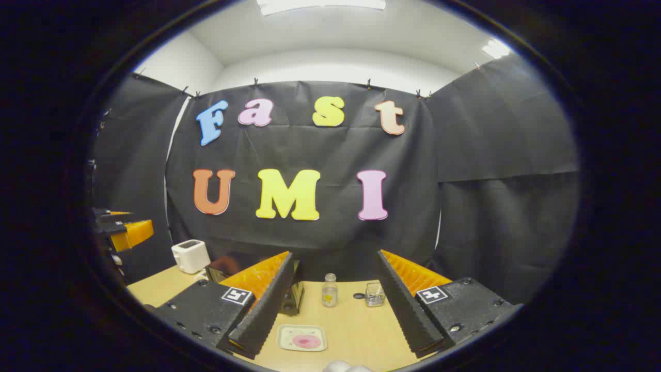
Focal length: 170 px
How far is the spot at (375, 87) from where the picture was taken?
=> 102.2 cm or so.
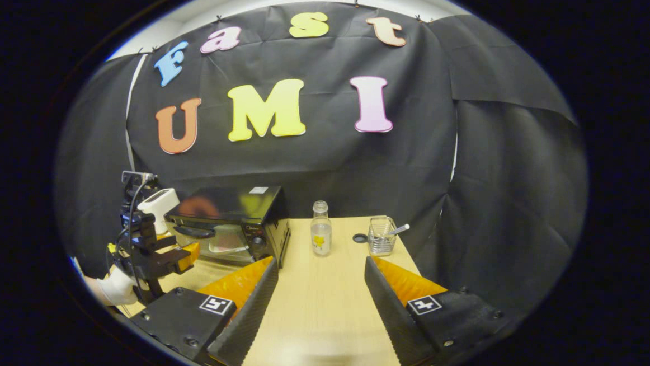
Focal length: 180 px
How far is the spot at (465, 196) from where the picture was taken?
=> 64.9 cm or so.
